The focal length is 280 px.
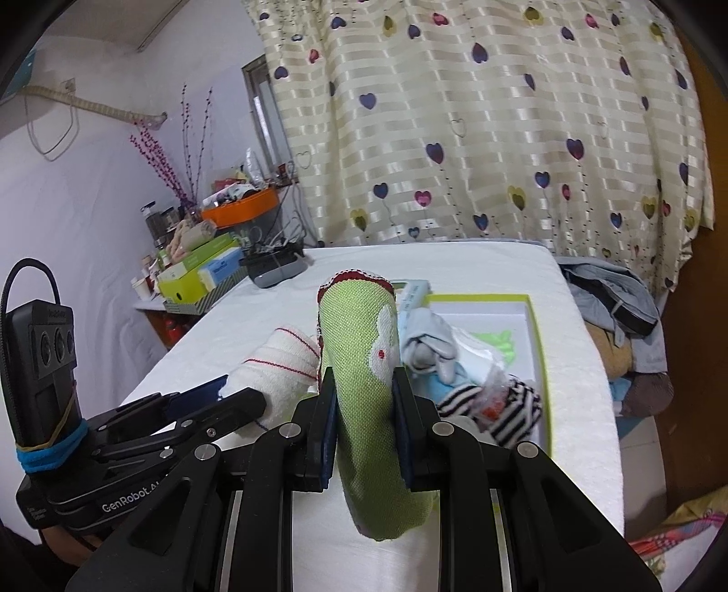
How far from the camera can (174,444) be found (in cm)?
9.4

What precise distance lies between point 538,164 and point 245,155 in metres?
0.992

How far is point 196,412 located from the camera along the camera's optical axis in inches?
4.72

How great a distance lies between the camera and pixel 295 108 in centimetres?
63.3

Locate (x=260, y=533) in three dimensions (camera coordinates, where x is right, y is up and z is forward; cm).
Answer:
(-2.1, -4.8, 4.1)

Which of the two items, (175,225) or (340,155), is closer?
(340,155)

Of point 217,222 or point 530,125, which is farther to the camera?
point 217,222

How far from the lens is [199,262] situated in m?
0.714

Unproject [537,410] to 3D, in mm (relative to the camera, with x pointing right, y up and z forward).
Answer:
(146, -88, 189)

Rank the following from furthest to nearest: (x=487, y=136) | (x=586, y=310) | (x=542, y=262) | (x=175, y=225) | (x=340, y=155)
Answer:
(x=175, y=225) > (x=340, y=155) > (x=487, y=136) > (x=586, y=310) > (x=542, y=262)

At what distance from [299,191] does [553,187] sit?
83.6 cm

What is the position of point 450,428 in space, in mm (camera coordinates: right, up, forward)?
(27, -38, 78)

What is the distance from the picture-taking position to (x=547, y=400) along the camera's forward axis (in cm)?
21.1

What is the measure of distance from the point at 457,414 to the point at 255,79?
3.958 ft

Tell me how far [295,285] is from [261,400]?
0.495 m

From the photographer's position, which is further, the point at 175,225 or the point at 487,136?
the point at 175,225

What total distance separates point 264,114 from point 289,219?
1.452 ft

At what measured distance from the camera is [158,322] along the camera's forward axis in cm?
106.7

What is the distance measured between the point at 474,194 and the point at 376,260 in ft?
1.098

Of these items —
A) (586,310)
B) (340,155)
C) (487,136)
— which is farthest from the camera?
(340,155)

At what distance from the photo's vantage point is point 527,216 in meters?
0.677

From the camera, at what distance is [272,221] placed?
0.998 meters

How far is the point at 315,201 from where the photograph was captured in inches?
30.45
